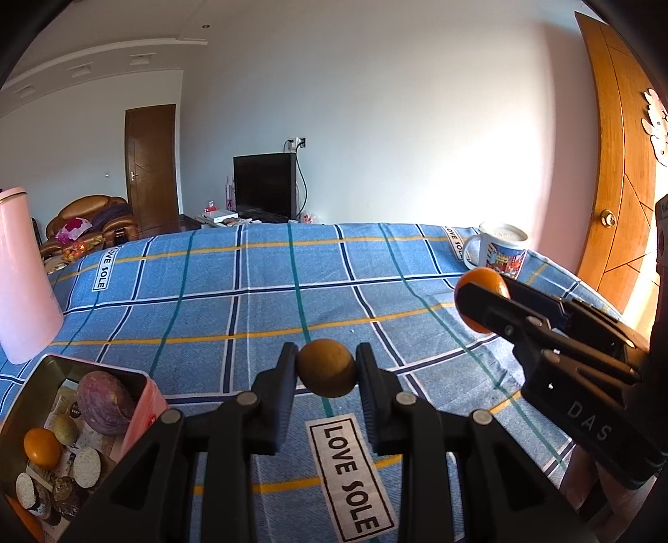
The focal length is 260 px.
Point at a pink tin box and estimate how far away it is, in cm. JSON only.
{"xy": [142, 417], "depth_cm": 10.9}
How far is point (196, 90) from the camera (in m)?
2.377
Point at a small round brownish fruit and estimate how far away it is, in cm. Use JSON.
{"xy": [326, 367], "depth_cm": 10.5}
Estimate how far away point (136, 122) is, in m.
2.489
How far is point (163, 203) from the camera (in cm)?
344.7
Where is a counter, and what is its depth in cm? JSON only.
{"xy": [267, 300], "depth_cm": 30.8}
